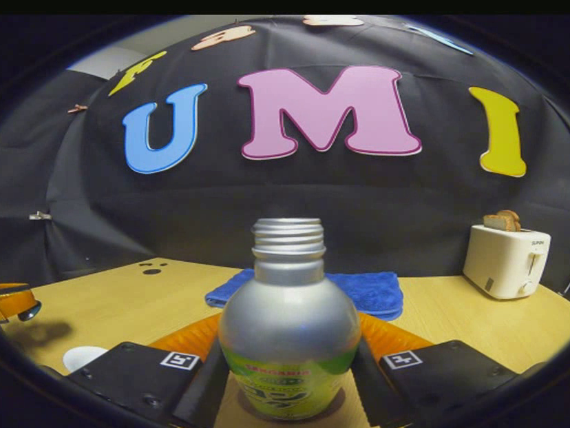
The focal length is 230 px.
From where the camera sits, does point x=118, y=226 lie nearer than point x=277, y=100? No
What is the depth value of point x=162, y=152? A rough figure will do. 50 cm
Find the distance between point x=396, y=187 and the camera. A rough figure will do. 41 cm
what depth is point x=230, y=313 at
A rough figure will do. 8 cm
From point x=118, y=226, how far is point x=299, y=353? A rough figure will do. 78 cm
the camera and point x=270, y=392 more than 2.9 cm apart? Yes
